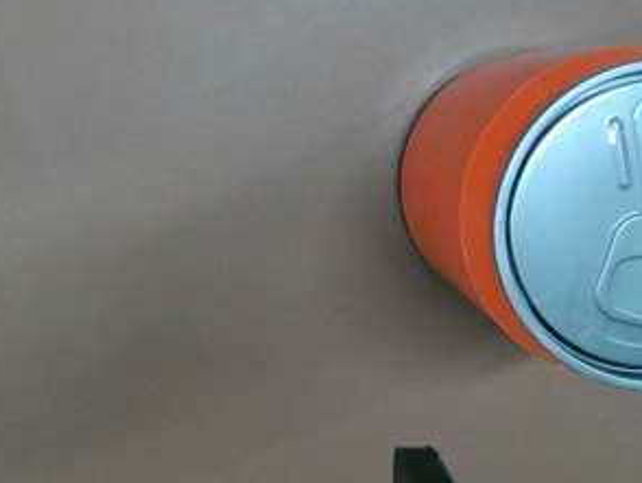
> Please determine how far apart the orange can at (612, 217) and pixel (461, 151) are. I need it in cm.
8.9
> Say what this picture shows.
An orange can-shaped object with a silvery top stands on a plain greyish-brown surface, partly cut off by the right edge of the picture.
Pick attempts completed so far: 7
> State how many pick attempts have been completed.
7 pick attempts have been completed.
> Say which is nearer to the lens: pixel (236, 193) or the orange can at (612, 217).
orange can at (612, 217)
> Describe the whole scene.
The view looks down on a mostly bare greyish-brown surface with soft shadows across it. An orange cylinder with a silvery can-style lid stands at the right, partly out of frame. A small dark piece, probably part of the gripper, pokes in at the bottom edge.
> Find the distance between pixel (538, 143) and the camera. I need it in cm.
42.8
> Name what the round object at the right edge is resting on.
A plain greyish-brown surface.
